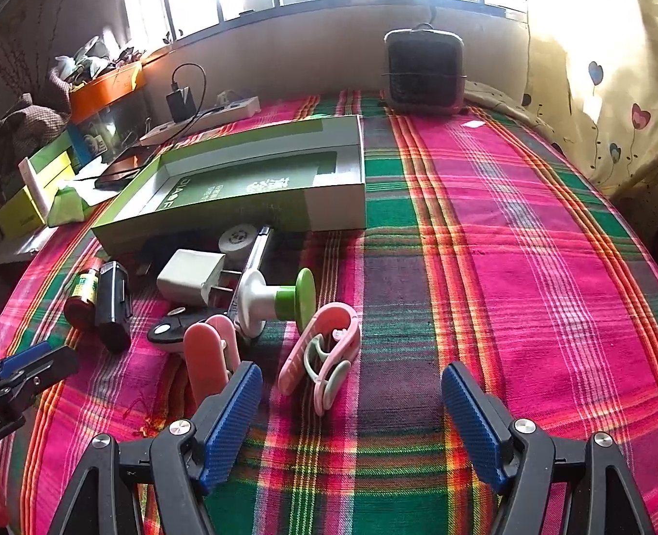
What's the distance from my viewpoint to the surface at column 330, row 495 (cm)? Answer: 9.0 cm.
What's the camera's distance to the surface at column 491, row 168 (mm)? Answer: 249 mm.
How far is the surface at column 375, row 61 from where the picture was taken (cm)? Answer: 49.9 cm.
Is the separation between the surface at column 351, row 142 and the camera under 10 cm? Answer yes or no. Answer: No.
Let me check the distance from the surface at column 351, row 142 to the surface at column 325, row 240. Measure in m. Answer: 0.154 m.
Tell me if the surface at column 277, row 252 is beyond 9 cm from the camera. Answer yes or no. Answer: Yes.
